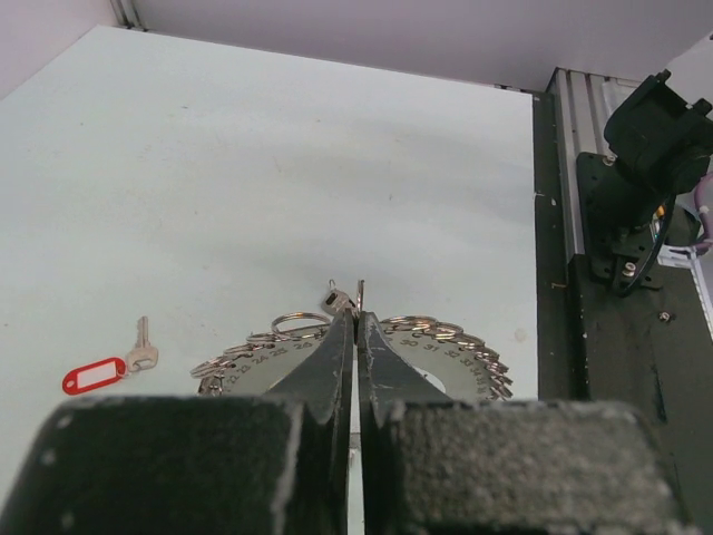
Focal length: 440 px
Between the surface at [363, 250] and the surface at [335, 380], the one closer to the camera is the surface at [335, 380].
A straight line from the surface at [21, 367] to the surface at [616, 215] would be 581 millimetres long.
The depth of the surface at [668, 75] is 370 millimetres.
